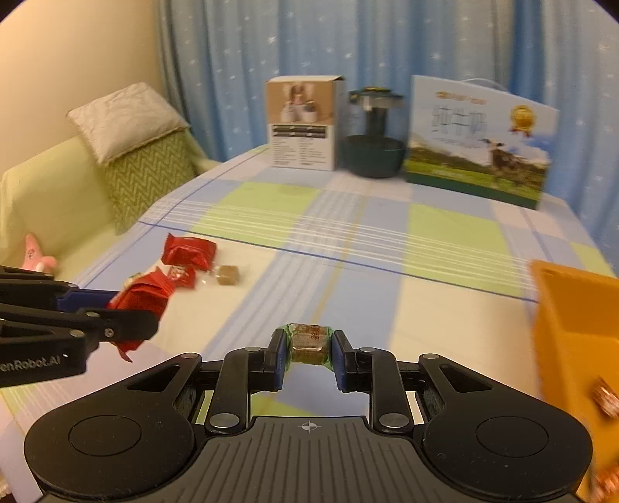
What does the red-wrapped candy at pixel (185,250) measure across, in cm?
Close to 3.5 cm.

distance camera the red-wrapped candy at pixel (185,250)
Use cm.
Approximately 31.0 cm.

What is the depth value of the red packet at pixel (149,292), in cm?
Around 15.1 cm.

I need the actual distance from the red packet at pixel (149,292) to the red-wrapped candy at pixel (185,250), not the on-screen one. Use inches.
That's roughly 6.6 in.

